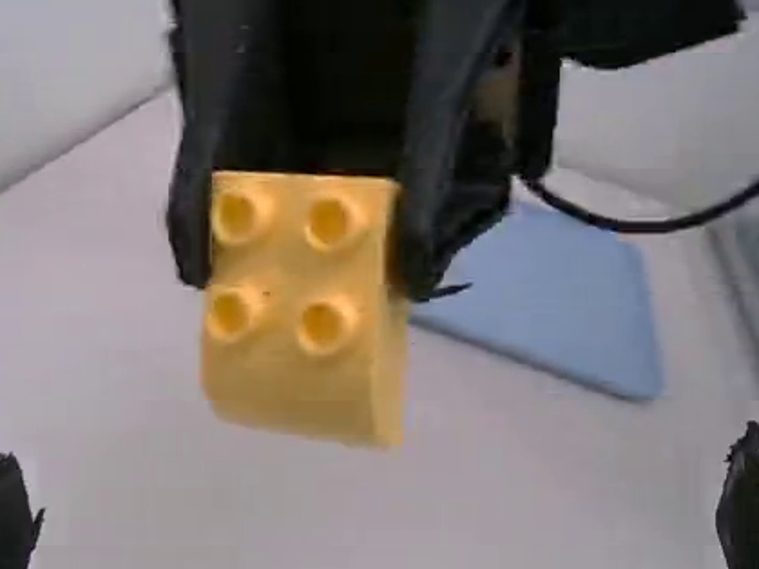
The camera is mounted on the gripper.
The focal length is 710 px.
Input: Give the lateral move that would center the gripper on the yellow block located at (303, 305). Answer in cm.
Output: 1.2 cm to the left
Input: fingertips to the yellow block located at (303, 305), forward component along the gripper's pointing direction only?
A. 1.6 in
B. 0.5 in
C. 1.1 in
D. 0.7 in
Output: C
